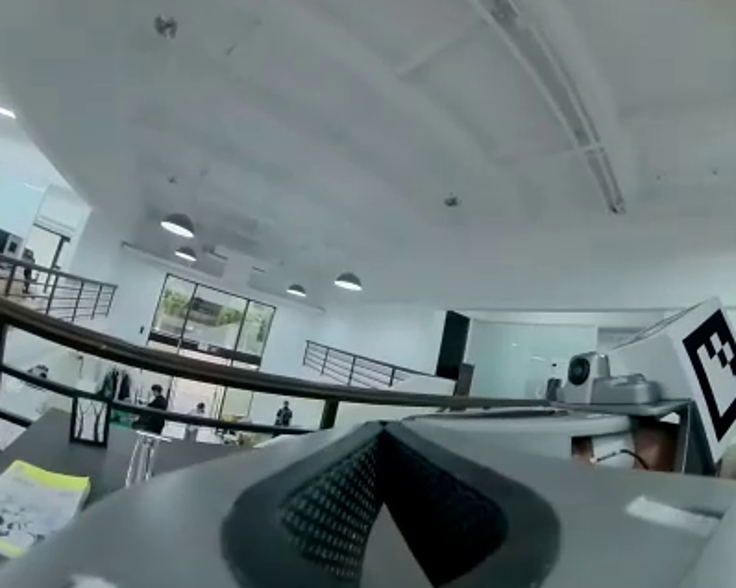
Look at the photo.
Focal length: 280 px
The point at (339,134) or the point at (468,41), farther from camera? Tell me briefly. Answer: The point at (339,134) is farther.
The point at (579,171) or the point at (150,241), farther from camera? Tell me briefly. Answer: The point at (150,241) is farther.
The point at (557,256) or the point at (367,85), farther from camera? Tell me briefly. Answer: The point at (557,256) is farther.
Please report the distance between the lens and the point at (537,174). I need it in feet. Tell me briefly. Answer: It's roughly 9.4 feet from the lens.
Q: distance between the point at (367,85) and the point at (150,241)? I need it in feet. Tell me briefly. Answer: Close to 18.8 feet.
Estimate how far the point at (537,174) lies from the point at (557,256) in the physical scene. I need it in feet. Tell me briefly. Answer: My estimate is 3.7 feet.
